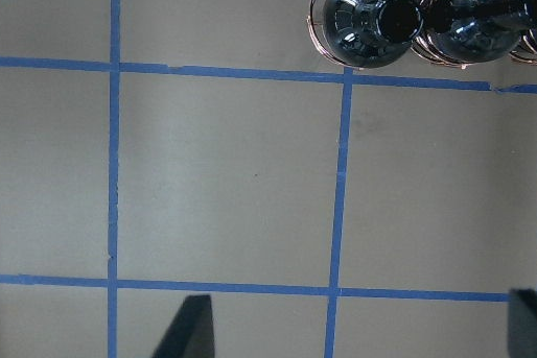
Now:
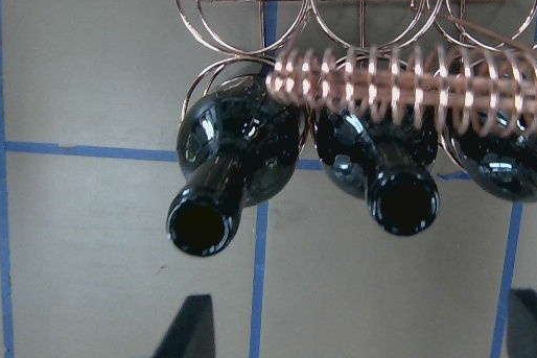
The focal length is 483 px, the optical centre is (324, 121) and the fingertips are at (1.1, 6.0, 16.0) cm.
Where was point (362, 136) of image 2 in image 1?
out of view
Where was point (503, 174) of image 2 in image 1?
out of view
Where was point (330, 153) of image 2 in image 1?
[447, 22]
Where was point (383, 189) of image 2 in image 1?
out of view
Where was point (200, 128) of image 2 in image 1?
[344, 4]
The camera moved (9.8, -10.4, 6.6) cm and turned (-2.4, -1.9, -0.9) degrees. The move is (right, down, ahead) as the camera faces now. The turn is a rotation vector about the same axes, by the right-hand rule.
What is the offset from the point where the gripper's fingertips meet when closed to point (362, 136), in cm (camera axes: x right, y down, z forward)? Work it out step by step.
In image 1: out of view, so can't triangulate
Depth ≈ 25.7 cm
Right of the camera = (x − centre x) × depth / focal length = (362 − 324) × 25.7 / 483 = 2.0 cm
Down from the camera = (y − centre y) × depth / focal length = (136 − 121) × 25.7 / 483 = 0.8 cm
From the fingertips = (right, down, depth) − fingertips = (2.0, 0.8, 25.7) − (1.1, 6.0, 16.0) = (0.9, -5.2, 9.7) cm
Is that point where the fingertips would close? no
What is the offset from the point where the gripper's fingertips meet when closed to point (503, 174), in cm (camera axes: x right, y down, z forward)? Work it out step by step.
In image 1: out of view, so can't triangulate
Depth ≈ 27.6 cm
Right of the camera = (x − centre x) × depth / focal length = (503 − 324) × 27.6 / 483 = 10.2 cm
Down from the camera = (y − centre y) × depth / focal length = (174 − 121) × 27.6 / 483 = 3.0 cm
From the fingertips = (right, down, depth) − fingertips = (10.2, 3.0, 27.6) − (1.1, 6.0, 16.0) = (9.1, -3.0, 11.6) cm
Is that point where the fingertips would close? no
